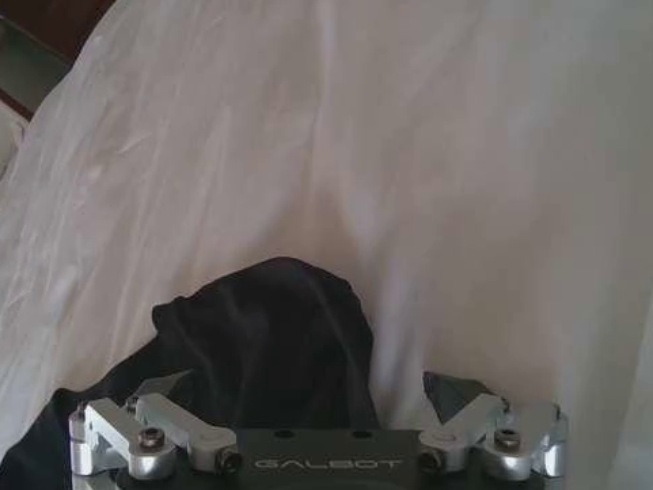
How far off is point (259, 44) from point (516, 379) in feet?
1.206

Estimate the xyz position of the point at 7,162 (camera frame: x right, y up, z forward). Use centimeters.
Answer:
(-205.8, 53.7, 328.2)

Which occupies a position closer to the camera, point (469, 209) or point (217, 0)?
point (469, 209)

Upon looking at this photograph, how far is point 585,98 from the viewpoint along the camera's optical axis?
21.2cm

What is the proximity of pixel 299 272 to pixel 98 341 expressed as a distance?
0.260 metres

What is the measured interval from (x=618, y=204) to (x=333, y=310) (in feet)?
0.430

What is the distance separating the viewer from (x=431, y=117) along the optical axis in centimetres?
27.8

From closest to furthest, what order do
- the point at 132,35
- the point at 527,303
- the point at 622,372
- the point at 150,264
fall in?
the point at 622,372 < the point at 527,303 < the point at 150,264 < the point at 132,35

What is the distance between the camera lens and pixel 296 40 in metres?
0.409

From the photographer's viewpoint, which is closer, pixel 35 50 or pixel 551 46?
pixel 551 46

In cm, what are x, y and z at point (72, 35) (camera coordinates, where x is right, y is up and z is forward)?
(-126.9, 104.8, 258.6)

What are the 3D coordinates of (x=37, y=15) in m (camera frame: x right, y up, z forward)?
(-1.397, 1.112, 2.485)

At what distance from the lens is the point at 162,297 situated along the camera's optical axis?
396 millimetres

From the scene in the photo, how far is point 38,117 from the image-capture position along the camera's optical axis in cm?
123.6

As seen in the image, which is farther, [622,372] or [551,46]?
[551,46]

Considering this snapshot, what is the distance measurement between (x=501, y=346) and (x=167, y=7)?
74.1 cm

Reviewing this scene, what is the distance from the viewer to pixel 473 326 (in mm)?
209

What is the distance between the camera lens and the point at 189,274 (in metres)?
0.381

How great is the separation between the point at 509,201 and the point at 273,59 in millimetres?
269

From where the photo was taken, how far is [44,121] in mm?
1182

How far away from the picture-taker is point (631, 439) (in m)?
0.148

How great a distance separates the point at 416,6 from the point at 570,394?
24.3 centimetres

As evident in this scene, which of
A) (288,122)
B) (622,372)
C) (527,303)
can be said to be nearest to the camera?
(622,372)
